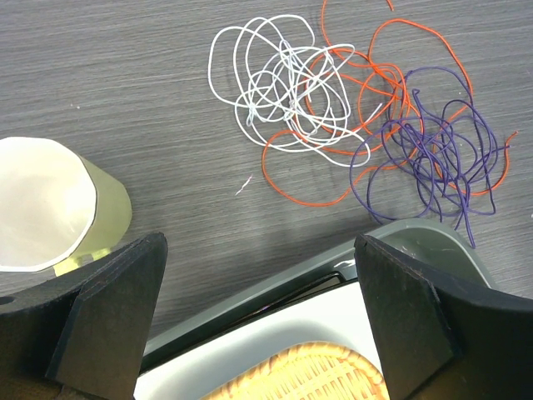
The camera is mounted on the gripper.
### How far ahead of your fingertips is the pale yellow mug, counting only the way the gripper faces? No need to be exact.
0.10 metres

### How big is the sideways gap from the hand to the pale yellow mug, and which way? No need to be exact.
0.18 metres to the left

